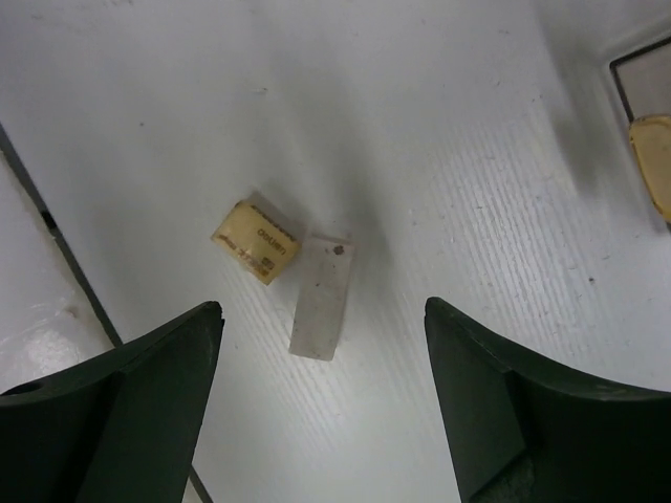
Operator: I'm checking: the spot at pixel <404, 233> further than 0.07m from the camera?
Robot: Yes.
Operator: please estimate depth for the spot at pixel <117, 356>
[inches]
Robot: 3.7in.
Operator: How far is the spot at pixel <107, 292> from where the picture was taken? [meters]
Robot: 0.200m.
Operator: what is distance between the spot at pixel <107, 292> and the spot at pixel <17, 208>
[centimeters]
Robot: 5.6cm.
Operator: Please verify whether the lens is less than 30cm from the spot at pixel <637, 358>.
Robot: Yes.
